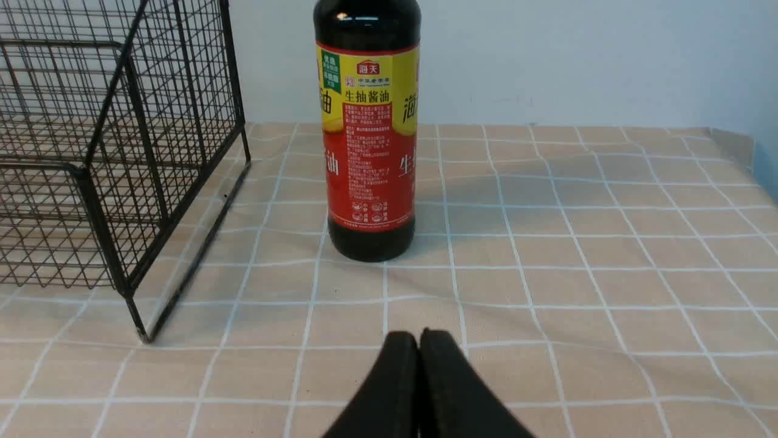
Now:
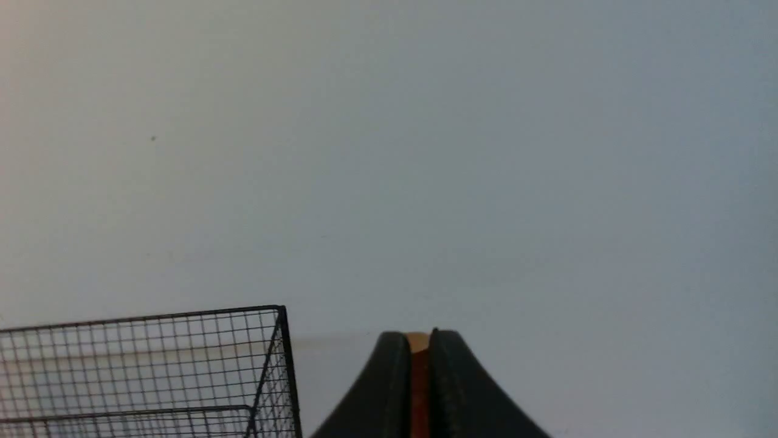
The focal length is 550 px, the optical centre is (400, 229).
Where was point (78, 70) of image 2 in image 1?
out of view
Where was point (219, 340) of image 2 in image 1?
out of view
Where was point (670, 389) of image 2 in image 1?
[629, 67]
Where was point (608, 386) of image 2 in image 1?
[566, 56]
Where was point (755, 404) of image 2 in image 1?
[707, 95]
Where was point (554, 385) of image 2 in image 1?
[511, 48]
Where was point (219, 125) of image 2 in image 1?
out of view
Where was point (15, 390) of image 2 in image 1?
out of view
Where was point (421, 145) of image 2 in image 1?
out of view
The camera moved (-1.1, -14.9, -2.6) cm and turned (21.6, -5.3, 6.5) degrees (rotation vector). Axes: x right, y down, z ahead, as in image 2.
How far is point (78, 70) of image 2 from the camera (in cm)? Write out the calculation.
Match in image 1: out of view, so can't triangulate
Depth by eye ≈ 52.8 cm
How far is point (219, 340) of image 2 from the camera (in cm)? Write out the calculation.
Match in image 1: out of view, so can't triangulate
Depth by eye ≈ 58.8 cm
